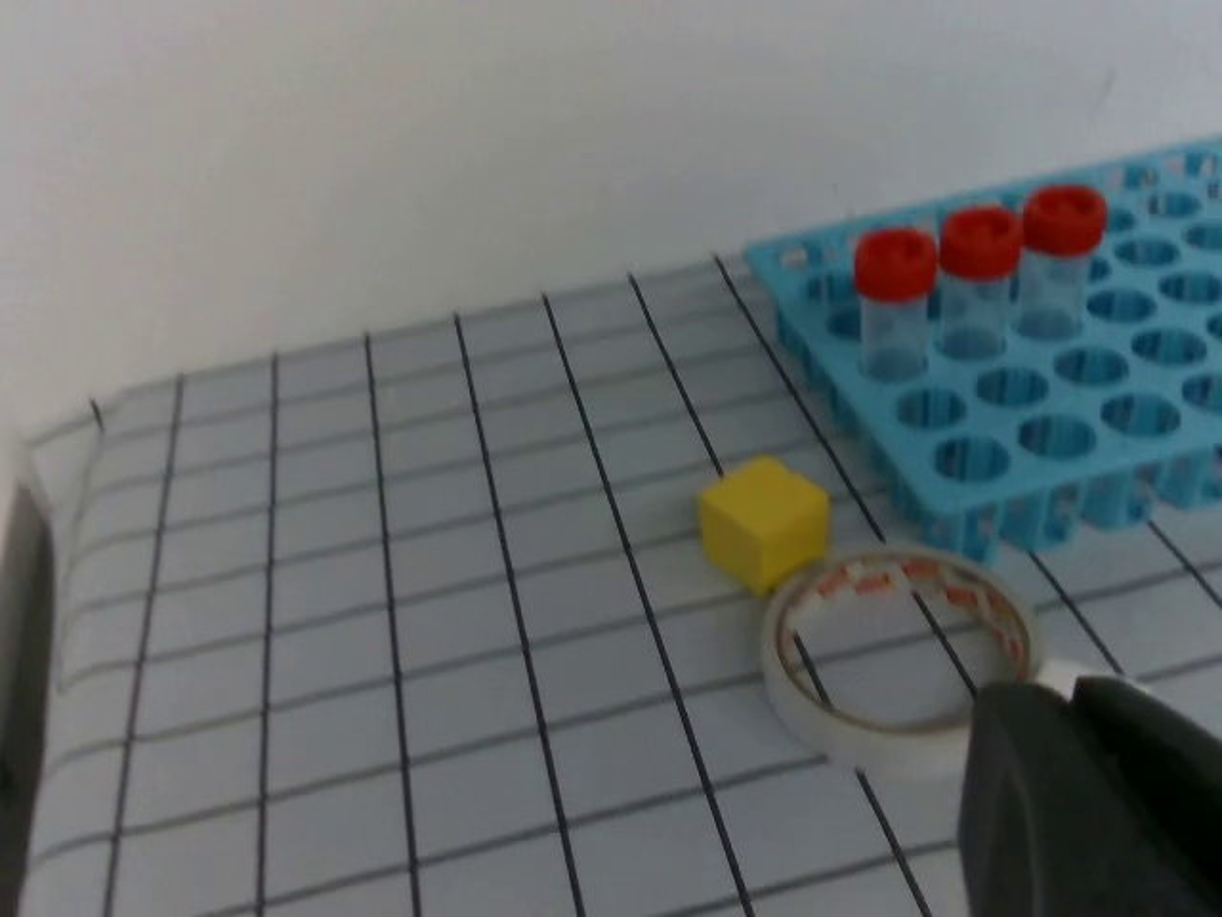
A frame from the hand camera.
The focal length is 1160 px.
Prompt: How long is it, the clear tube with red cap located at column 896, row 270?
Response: 6.2 cm

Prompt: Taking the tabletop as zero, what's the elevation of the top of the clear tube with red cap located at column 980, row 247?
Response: 10.9 cm

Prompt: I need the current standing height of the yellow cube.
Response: 3.8 cm

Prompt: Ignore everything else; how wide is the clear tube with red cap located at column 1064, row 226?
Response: 2.6 cm

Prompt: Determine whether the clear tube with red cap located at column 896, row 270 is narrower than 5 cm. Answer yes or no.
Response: Yes

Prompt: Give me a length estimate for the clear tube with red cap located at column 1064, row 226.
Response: 6.2 cm

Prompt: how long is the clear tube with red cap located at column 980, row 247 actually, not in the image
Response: 6.1 cm

